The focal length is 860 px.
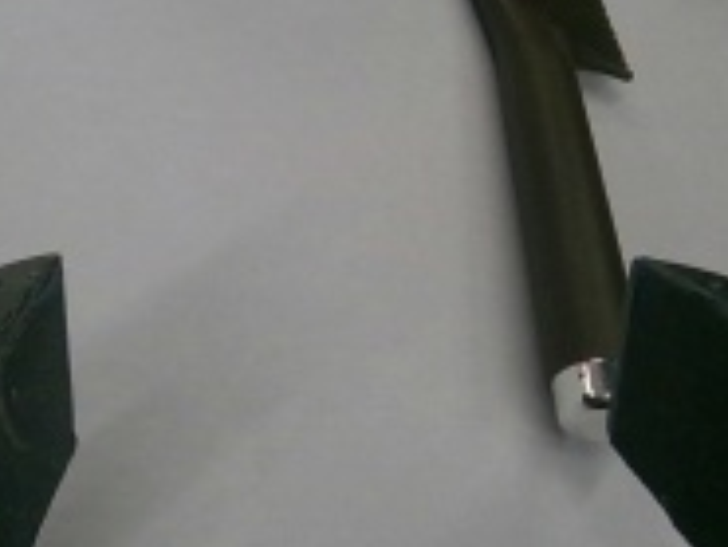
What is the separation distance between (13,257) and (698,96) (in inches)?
8.62

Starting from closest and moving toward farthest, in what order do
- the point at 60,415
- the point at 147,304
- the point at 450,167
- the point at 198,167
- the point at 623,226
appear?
the point at 60,415
the point at 147,304
the point at 198,167
the point at 450,167
the point at 623,226

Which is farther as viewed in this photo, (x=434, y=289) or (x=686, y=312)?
(x=434, y=289)

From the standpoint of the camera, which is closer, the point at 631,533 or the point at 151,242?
the point at 151,242

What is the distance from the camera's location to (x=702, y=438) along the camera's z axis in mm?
94

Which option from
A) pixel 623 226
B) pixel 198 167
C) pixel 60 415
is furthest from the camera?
pixel 623 226

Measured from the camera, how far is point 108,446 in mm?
137

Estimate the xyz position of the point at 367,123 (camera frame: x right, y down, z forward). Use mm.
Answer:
(0, -35, 205)

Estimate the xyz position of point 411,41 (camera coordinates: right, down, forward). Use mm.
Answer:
(11, -60, 227)

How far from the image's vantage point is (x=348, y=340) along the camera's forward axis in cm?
17.1

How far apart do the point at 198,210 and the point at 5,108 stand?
4.2cm

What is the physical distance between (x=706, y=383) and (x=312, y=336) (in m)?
0.087

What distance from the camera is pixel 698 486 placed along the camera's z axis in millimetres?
95

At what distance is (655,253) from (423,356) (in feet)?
0.277

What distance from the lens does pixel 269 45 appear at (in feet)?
0.663

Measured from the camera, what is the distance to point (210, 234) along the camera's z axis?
16.8 cm

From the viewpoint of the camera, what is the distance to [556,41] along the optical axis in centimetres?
23.3

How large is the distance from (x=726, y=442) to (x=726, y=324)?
1.2 centimetres

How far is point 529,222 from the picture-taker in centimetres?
20.1

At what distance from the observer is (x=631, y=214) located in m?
0.235

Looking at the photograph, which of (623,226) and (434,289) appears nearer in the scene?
(434,289)

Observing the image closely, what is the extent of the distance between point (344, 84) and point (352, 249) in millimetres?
47

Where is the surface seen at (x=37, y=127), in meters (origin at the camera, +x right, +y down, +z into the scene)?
(-0.063, -0.028, 0.160)
